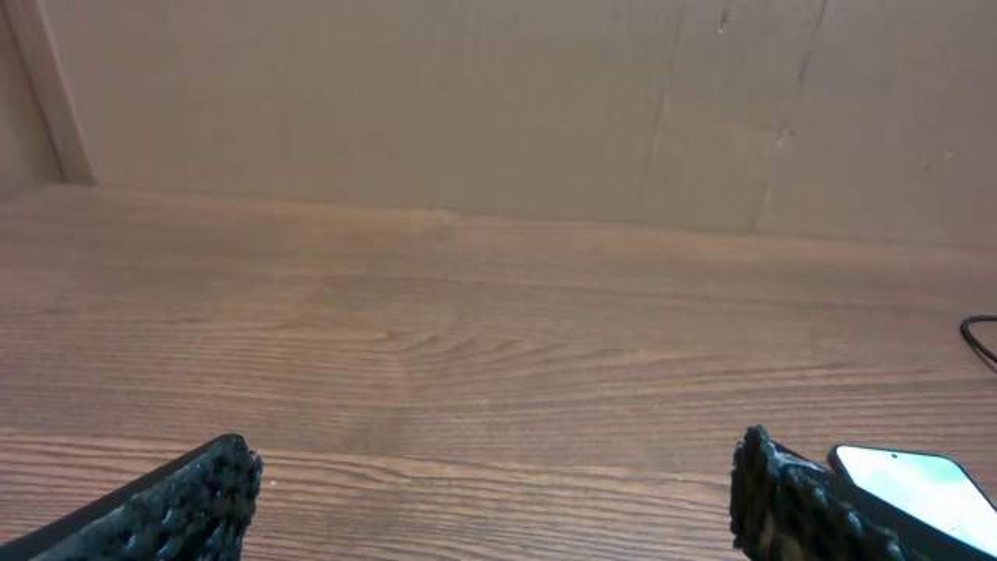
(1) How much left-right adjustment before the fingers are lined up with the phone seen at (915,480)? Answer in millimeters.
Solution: 246 to the right
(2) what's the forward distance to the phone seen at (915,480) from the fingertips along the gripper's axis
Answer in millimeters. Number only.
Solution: 144
